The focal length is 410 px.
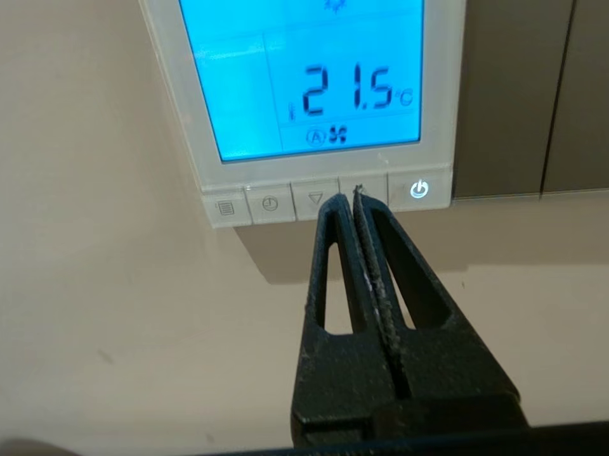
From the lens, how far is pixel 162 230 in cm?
18.1

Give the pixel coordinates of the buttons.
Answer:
(316,201)

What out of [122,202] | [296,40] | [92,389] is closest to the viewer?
[296,40]

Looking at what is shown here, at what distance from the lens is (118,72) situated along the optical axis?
0.143 meters

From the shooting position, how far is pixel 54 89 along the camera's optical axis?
0.484 ft

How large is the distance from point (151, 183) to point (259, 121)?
0.063m

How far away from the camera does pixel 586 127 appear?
12.9 cm

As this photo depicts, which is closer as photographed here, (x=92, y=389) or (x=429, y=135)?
(x=429, y=135)

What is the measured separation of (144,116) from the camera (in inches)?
5.96

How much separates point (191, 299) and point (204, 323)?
17mm

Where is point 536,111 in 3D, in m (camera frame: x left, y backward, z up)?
(-0.073, -0.128, 0.036)

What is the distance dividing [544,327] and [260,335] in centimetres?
14.2

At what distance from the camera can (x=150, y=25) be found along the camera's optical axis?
11.5 cm

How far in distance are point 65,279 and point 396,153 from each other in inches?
6.80

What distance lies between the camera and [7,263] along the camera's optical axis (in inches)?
7.81

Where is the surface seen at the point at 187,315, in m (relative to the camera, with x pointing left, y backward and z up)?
(0.061, -0.210, -0.046)

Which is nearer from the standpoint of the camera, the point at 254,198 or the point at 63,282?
the point at 254,198

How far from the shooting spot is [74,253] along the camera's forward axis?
0.192 metres
